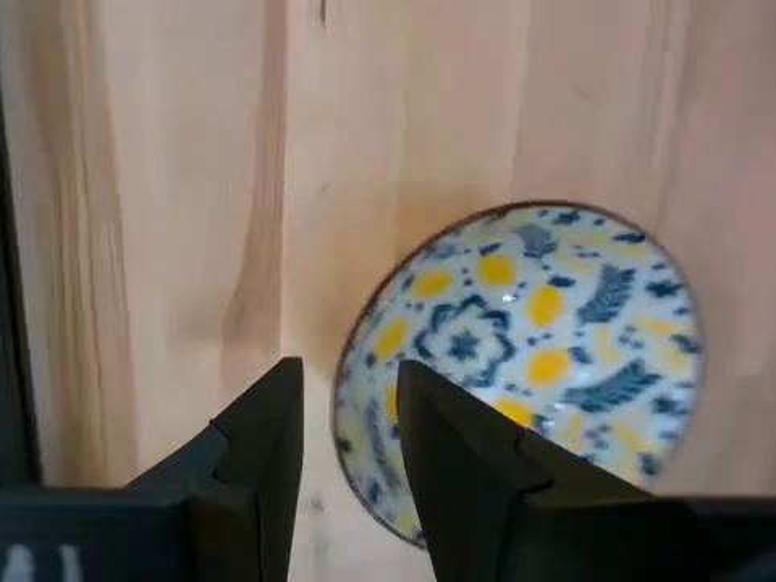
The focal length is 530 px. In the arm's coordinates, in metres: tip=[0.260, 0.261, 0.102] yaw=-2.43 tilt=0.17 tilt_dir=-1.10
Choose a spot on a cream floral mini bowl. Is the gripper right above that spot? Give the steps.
Cream floral mini bowl: at (537, 301)
Going straight down, the gripper lands at: (330, 299)
Error right in the picture ≈ 0.077 m
Error up in the picture ≈ 0.000 m
Picture right, in the arm's axes = (cos(yaw), sin(yaw)) = (cos(-2.43), sin(-2.43)) = (-0.757, -0.653)
Picture up, in the arm's axes = (-sin(yaw), cos(yaw)) = (0.653, -0.757)
Move = error right × picture right + error up × picture up = 0.077 × (-0.757, -0.653) + 0.000 × (0.653, -0.757) = (-0.058, -0.050) m
New position = tip + move = (0.260, 0.261) + (-0.058, -0.050) = (0.202, 0.211) m
Distance to move = √((-0.058)² + (-0.050)²) = 0.077 m
Lined up (within 0.02 m)? 0.077 ≥ 0.02, so no
